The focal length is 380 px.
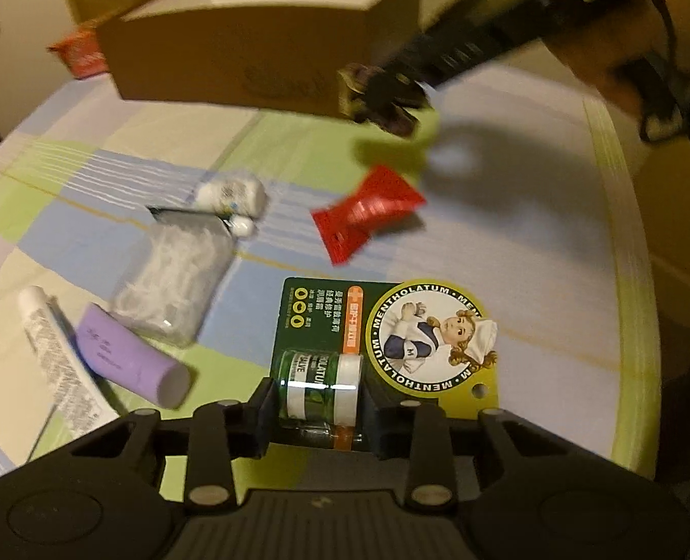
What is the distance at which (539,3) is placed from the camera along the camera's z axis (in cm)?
10.3

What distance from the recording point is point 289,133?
33.1cm

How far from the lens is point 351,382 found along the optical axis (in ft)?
0.459

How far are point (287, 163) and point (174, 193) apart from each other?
9.9cm

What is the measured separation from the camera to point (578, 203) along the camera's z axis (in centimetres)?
28.1

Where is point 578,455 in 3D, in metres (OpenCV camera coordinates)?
(0.051, 0.037, 0.064)

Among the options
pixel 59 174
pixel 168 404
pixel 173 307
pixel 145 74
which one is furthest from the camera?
pixel 145 74

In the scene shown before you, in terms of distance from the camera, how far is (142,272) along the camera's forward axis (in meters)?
0.224

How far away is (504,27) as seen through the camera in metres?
0.120

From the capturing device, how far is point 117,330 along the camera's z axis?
0.205m

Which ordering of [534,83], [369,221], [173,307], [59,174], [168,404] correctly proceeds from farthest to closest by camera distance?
1. [534,83]
2. [59,174]
3. [369,221]
4. [173,307]
5. [168,404]

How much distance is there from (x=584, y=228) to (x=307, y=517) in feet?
1.000

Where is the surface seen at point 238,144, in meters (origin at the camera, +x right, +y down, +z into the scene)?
(-0.096, -0.125, 0.325)

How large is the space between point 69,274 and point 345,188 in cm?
23.6

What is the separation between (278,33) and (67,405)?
328mm

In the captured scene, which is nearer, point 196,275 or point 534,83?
point 196,275

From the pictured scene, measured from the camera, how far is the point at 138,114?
377 mm

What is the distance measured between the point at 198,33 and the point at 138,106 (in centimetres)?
15.1

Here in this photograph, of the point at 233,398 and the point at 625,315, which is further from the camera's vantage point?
the point at 625,315

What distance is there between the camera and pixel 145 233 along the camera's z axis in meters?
0.270

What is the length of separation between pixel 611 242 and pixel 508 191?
0.327 ft

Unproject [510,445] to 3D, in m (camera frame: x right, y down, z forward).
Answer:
(0.038, 0.037, 0.074)

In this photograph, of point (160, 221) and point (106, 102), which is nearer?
point (160, 221)
